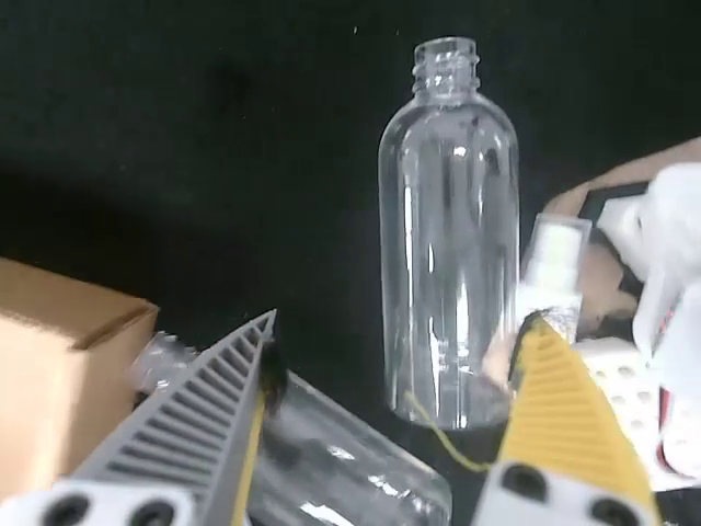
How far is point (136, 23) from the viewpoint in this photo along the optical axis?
0.18 metres

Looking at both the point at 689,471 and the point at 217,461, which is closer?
the point at 217,461

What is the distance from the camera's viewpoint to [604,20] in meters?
0.17

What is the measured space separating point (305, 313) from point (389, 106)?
0.270 feet

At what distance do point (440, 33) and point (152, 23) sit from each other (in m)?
0.10

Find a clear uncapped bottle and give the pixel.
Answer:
[449, 220]

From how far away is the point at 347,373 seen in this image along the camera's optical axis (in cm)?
19.0

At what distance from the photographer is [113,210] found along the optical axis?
0.19 m

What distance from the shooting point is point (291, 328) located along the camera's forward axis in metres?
0.19

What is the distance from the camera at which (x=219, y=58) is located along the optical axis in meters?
0.18

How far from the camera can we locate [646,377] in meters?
0.17

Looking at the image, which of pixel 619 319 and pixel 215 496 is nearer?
pixel 215 496

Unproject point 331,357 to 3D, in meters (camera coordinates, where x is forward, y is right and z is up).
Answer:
(0.189, -0.003, -0.038)

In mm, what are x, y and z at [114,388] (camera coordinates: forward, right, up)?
(159, -71, -42)

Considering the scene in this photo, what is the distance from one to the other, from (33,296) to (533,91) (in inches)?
7.21

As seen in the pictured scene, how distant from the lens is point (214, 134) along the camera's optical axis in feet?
0.61

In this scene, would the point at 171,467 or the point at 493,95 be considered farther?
the point at 493,95

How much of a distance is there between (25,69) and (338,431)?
17.9cm
